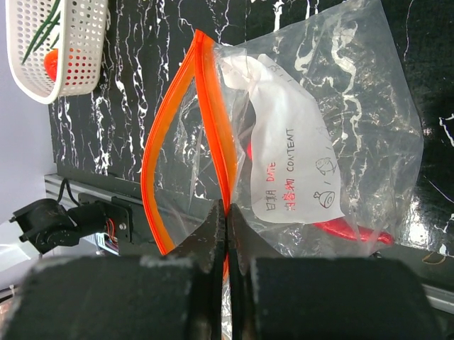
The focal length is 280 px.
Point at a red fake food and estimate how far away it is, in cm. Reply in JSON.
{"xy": [51, 59], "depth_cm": 48.3}
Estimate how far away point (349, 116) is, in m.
0.279
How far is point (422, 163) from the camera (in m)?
0.248
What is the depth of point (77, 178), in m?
0.658
